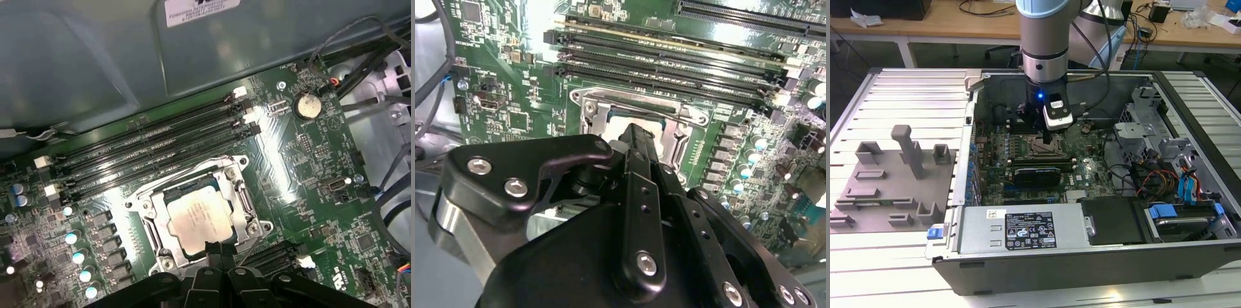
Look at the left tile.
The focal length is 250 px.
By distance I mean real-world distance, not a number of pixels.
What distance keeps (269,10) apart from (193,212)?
13.9 centimetres

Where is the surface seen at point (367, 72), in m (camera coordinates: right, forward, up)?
(0.146, 0.225, 0.076)

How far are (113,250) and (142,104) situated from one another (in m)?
0.112

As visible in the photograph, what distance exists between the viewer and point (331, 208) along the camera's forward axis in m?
0.212

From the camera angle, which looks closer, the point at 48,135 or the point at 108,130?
the point at 48,135

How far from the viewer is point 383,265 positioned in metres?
0.215

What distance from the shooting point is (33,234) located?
0.619 ft

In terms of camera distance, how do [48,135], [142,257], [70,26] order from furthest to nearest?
[142,257] > [48,135] > [70,26]

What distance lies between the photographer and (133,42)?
0.333 feet

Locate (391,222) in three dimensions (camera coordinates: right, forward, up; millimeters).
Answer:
(163, 219, -57)

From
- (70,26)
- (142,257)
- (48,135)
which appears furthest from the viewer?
(142,257)

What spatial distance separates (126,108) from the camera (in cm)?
18.8

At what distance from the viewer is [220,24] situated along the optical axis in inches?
4.44

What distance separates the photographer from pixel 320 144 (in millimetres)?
213

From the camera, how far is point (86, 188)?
7.55 inches

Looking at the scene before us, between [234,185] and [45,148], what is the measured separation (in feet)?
0.484

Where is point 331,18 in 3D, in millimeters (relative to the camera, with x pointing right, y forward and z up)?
(77, 154, 85)

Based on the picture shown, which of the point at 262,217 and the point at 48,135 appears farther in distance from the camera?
the point at 262,217

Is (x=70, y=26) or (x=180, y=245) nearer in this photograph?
(x=70, y=26)

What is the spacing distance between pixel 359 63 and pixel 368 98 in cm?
3.4

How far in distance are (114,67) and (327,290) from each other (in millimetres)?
132

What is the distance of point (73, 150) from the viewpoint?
19.2 centimetres
